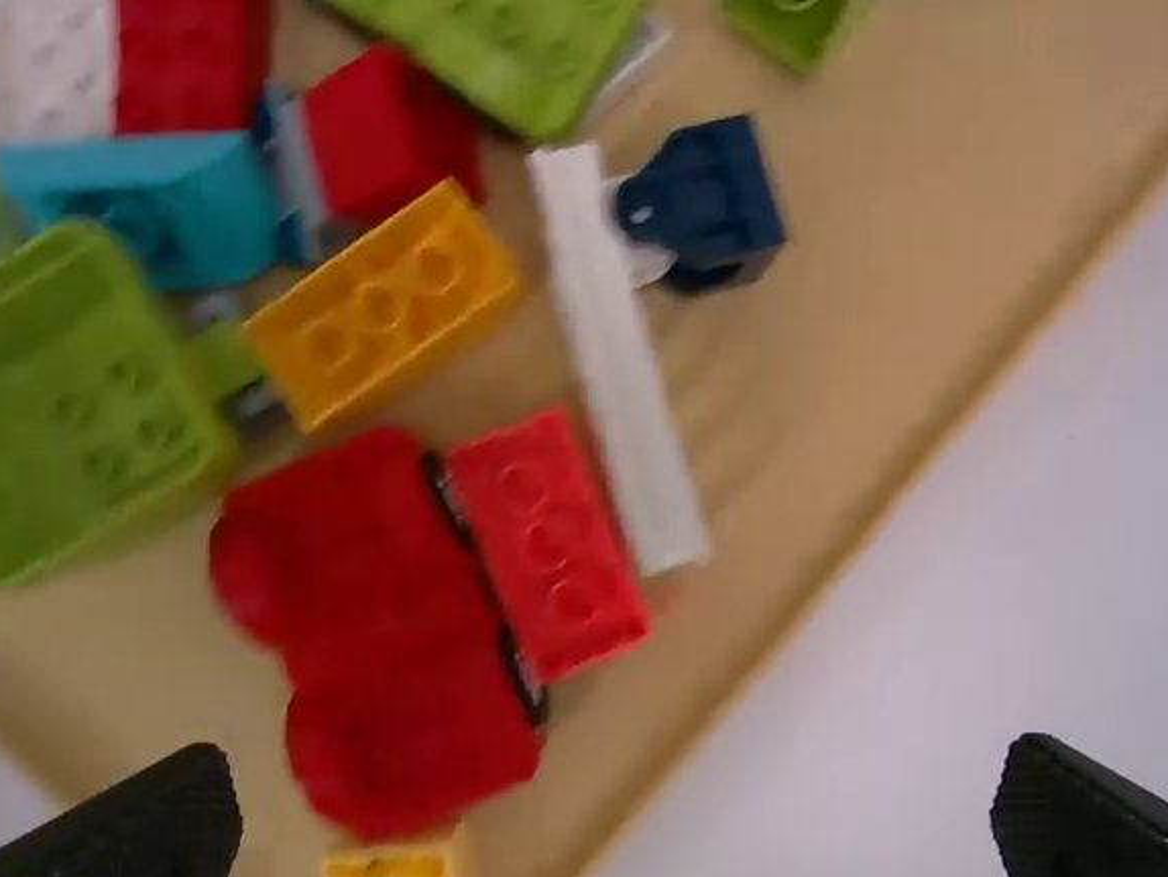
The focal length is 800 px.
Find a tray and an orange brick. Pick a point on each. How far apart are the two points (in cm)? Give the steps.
Tray: at (845, 389), depth ≈ 21.1 cm
Orange brick: at (387, 306), depth ≈ 19.4 cm
Difference across the image ≈ 11.8 cm
Depth difference = 21.1 − 19.4 = 1.7 cm
Total distance = √(difference across the image² + depth difference²) = √(11.8² + 1.7²) = 11.9 cm
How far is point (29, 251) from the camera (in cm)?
17.4
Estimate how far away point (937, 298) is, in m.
0.211
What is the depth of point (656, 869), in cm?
21.5
